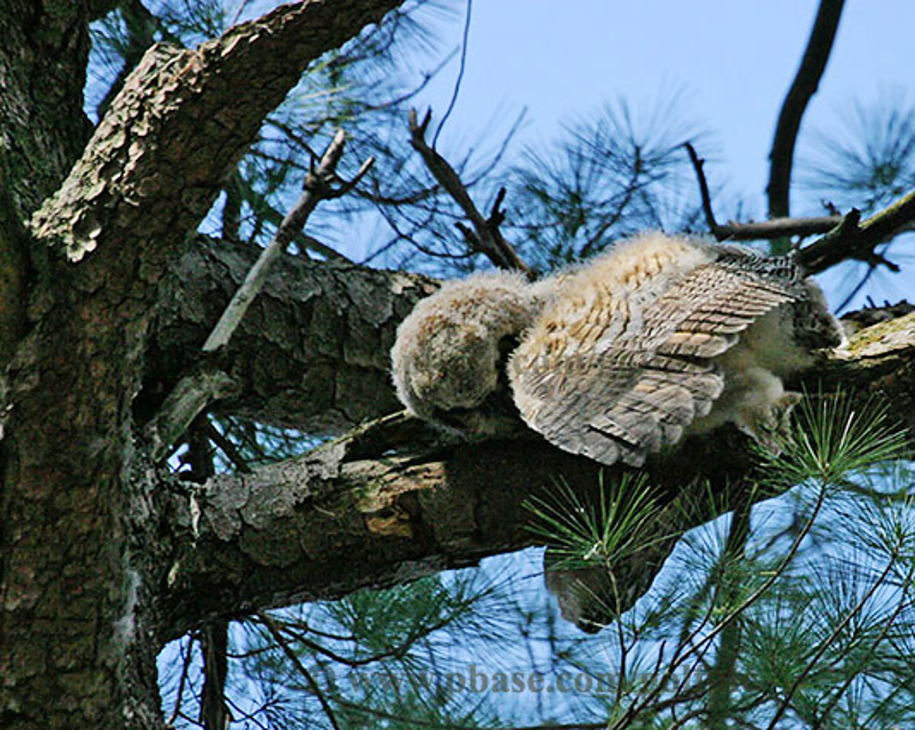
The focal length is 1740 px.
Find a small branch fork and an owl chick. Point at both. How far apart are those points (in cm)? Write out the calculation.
Small branch fork: at (242, 299), depth ≈ 154.8 cm
Owl chick: at (622, 347), depth ≈ 135.7 cm
Offset across the image ≈ 32.3 cm
Depth offset = 154.8 - 135.7 = 19.1 cm
Distance = √(offset across the image² + depth offset²) = √(32.3² + 19.1²) = 37.5 cm
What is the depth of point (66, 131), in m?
1.515
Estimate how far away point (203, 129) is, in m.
1.155
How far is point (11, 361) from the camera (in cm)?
117.0
